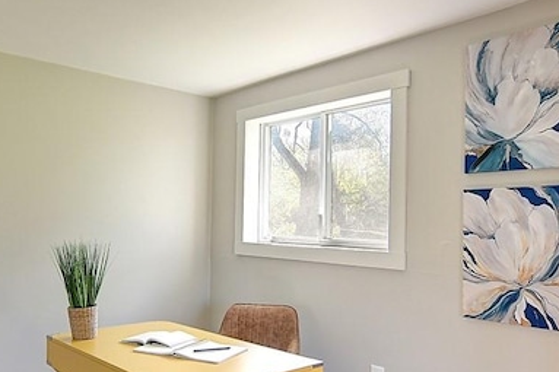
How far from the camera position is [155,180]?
3.48m

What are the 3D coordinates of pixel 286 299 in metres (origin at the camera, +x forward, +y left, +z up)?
(3.18, -0.04, -0.72)

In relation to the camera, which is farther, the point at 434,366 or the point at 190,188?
the point at 190,188

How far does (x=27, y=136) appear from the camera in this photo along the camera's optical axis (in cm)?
288

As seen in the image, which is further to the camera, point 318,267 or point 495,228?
point 318,267

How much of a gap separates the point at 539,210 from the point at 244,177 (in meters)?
1.91

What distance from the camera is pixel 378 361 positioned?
2.69 m

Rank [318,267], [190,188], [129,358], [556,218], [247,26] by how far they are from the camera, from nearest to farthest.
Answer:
[129,358]
[556,218]
[247,26]
[318,267]
[190,188]

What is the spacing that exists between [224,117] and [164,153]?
0.54 m

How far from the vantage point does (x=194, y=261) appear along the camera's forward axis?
3.69 meters

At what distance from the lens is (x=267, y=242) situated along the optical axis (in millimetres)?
3525

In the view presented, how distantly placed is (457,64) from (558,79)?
0.46 metres

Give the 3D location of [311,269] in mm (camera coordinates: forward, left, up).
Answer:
(3061, -188, -506)

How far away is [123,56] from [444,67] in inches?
67.9

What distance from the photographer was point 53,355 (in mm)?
1955

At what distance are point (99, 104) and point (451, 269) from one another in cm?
230

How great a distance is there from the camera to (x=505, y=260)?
226 cm

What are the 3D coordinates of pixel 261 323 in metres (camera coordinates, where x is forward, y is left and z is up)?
(2.93, 0.11, -0.81)

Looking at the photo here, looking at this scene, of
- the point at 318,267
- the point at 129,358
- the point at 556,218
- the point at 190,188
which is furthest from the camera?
the point at 190,188

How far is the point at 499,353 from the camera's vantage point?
2268mm

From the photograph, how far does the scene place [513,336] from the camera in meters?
2.24

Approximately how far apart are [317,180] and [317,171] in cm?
6

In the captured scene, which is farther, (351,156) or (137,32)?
(351,156)
